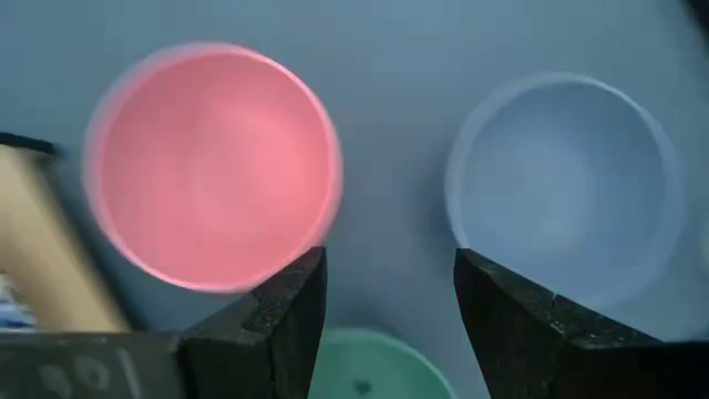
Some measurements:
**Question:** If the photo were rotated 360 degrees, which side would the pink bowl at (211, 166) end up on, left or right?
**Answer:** left

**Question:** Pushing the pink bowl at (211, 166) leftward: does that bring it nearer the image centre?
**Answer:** no

